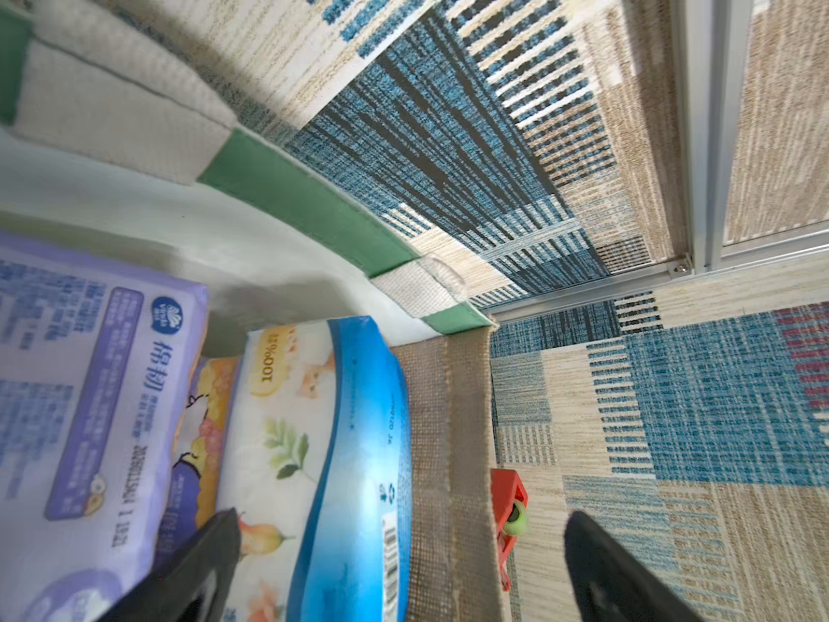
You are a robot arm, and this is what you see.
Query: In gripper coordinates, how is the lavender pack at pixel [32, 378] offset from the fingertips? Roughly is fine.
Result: 124 millimeters left, 15 millimeters up, 30 millimeters forward
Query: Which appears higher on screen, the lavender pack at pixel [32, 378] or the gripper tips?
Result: the lavender pack at pixel [32, 378]
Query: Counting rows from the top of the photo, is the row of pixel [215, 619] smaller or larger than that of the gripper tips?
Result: larger
